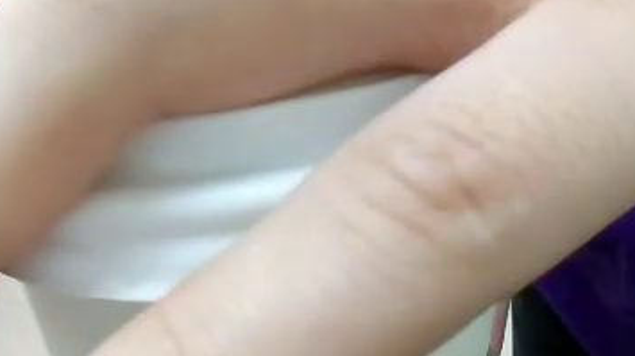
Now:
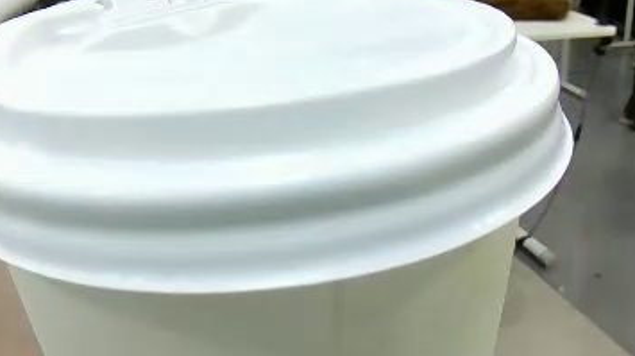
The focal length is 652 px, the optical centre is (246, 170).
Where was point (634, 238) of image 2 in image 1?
hidden
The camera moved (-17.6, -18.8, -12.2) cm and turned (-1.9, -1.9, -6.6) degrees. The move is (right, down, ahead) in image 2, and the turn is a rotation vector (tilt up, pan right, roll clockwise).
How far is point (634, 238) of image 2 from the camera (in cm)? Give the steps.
Match in image 1: hidden, so can't triangulate
Depth by eye ≈ 234.1 cm
